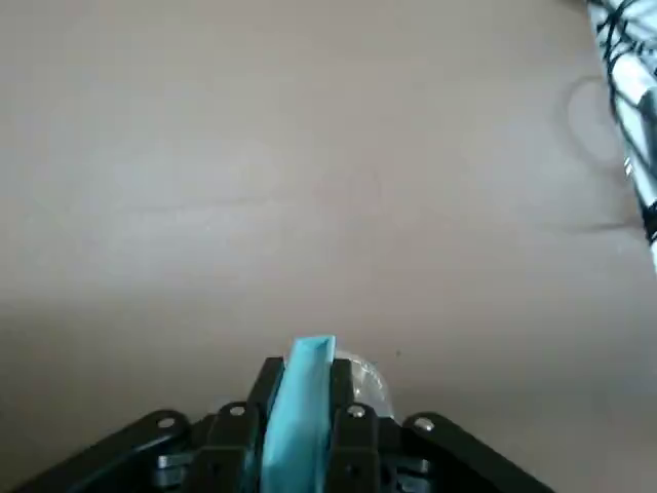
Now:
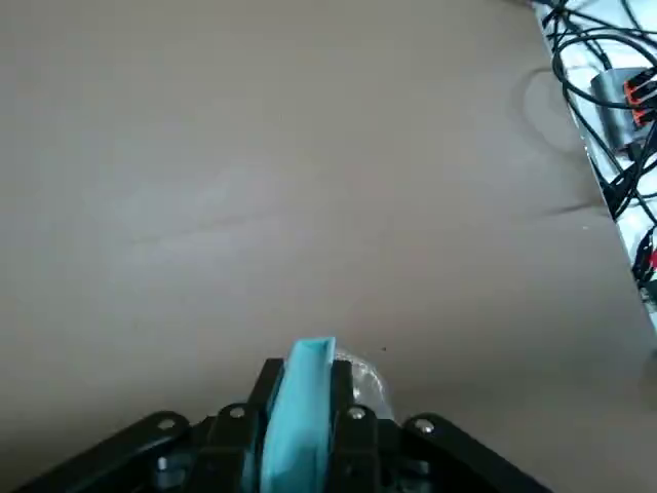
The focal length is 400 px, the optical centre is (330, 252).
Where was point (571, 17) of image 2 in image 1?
[627, 27]
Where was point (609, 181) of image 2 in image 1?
[649, 203]
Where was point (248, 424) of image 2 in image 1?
on the gripper
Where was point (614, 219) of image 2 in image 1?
[650, 243]
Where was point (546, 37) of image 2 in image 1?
[599, 45]
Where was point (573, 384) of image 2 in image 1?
[590, 412]
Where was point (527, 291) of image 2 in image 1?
[552, 309]
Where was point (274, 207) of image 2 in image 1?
[295, 191]
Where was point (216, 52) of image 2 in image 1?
[249, 19]
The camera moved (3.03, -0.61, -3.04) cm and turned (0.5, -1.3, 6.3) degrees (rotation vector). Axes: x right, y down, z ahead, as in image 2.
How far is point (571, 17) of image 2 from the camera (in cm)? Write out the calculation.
Same point in image 1: (627, 27)
Lens distortion: small
Corrected for the turn = (627, 27) rotated by (-0.5, 1.3, -6.3) degrees = (613, -4)
Shift in x = 613 - 571 = 42 px
Pixels from centre = 613 - 330 = 283 px
Depth = (focal length · move right - pixels from centre · move ahead) / shift = (400 · 3.03 - 283 · (-3.04)) / 42 = (1212 - (-860.32)) / 42 = 2072.32 / 42 = 49.3 cm
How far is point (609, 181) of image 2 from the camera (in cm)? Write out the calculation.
Same point in image 1: (649, 203)
Lens distortion: small
Corrected for the turn = (649, 203) rotated by (-0.5, 1.3, -6.3) degrees = (656, 170)
Shift in x = 656 - 609 = 47 px
Pixels from centre = 656 - 330 = 326 px
Depth = (focal length · move right - pixels from centre · move ahead) / shift = (400 · 3.03 - 326 · (-3.04)) / 47 = (1212 - (-991.04)) / 47 = 2203.04 / 47 = 46.9 cm
